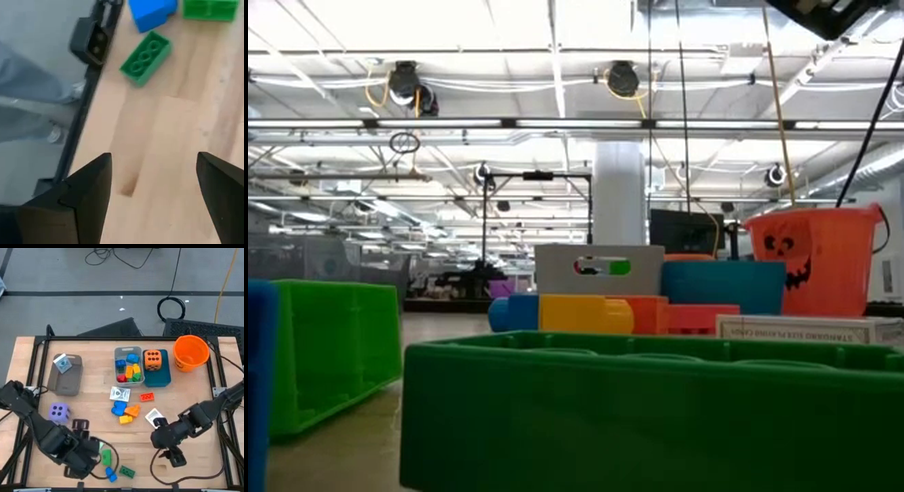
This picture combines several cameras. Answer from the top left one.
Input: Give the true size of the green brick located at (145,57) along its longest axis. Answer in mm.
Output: 65 millimetres.
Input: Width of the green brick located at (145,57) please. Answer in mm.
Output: 36 millimetres.
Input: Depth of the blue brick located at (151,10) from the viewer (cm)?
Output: 26.4 centimetres.
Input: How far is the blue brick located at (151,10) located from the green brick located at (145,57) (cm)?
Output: 5.7 centimetres.
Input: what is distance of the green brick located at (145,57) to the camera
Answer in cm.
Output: 27.1 centimetres.
